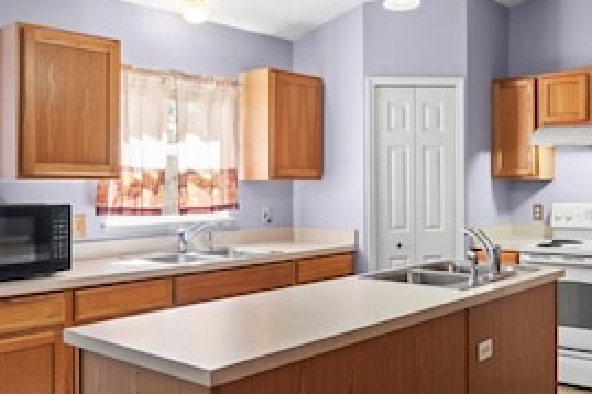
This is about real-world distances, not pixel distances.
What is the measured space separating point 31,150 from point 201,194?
1.39 metres

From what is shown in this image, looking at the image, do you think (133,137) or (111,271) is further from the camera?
(133,137)

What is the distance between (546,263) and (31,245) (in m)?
3.05

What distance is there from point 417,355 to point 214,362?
2.80 ft

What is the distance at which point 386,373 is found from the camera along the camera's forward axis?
84.7 inches

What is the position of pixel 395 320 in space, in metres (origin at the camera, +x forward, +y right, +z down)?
(2.12, 0.32, 0.38)

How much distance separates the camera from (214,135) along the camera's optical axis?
16.0 ft

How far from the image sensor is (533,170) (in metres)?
4.78

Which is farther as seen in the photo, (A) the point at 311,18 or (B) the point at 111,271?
(A) the point at 311,18

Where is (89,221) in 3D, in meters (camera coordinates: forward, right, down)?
(4.22, -1.20, 0.14)

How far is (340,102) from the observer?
16.7 ft

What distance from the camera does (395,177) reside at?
16.3 feet

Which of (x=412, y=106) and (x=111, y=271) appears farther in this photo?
(x=412, y=106)

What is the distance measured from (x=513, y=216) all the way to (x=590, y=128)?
943 millimetres

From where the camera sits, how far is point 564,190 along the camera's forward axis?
190 inches

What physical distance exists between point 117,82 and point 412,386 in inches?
98.2

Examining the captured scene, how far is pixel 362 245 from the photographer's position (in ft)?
16.1

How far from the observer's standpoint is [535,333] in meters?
2.99

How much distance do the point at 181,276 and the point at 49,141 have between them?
3.17ft

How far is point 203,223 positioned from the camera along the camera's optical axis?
4671mm

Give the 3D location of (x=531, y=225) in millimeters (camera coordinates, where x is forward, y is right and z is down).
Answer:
(4955, 1786, 214)
